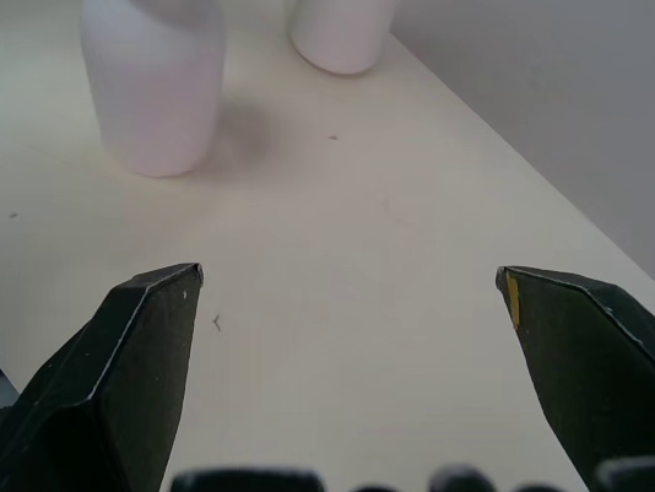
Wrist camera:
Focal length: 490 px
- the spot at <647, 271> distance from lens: 45.3 cm.
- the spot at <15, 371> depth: 25.9 cm.
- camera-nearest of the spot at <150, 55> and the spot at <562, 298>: The spot at <562, 298>.
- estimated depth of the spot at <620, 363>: 7.0 cm.
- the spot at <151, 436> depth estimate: 7.3 cm.
